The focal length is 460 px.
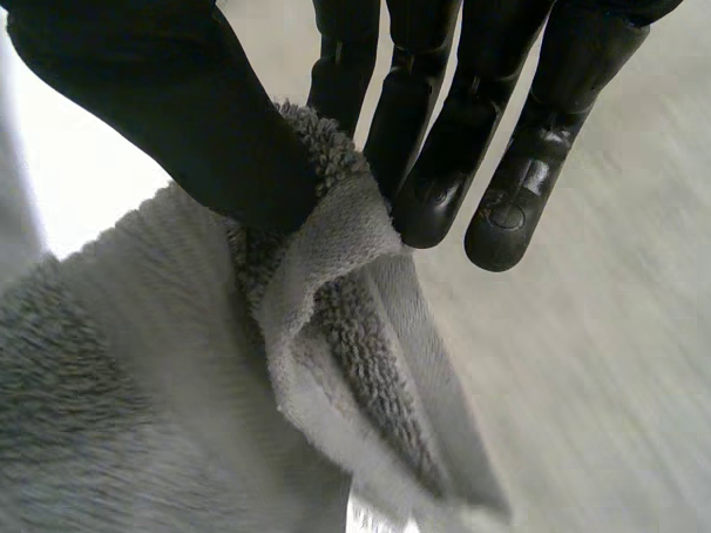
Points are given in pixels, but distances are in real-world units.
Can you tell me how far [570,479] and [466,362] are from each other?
0.18 m

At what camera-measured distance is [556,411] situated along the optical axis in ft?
1.85

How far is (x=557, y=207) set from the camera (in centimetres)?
59.7

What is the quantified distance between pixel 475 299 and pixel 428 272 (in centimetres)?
7.4

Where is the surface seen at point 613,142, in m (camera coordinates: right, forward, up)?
(0.328, 0.582, 0.158)

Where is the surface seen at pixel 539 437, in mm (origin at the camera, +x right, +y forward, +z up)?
(226, 568, -210)

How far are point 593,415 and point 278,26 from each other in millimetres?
783

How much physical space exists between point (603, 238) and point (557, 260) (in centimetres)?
5.9

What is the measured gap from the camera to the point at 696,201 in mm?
539

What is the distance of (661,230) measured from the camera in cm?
54.9

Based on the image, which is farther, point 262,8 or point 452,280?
point 262,8

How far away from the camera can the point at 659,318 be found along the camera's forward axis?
537 millimetres

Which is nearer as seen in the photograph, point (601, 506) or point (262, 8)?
point (601, 506)

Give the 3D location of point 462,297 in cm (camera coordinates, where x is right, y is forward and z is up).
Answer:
(14.5, 62.6, -4.2)

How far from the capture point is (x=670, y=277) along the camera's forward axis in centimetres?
53.9

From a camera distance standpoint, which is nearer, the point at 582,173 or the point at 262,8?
the point at 582,173

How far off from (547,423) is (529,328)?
117 millimetres

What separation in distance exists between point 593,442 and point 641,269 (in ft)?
0.70

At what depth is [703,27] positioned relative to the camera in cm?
56.1

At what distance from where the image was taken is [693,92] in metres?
0.56

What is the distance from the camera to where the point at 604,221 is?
1.882 feet
